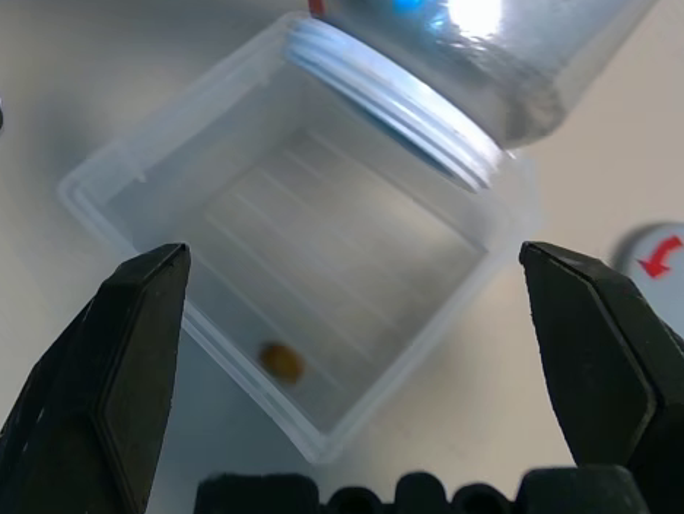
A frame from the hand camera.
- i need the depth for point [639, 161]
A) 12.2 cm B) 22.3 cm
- B) 22.3 cm
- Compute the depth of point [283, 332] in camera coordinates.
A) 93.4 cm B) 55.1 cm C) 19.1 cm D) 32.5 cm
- C) 19.1 cm
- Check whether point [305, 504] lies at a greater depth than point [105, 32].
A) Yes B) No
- B) No
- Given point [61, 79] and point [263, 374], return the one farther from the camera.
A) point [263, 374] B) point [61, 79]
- B) point [61, 79]
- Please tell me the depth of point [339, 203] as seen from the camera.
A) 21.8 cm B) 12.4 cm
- A) 21.8 cm
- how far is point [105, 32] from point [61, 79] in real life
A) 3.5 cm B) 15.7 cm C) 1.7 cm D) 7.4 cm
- A) 3.5 cm
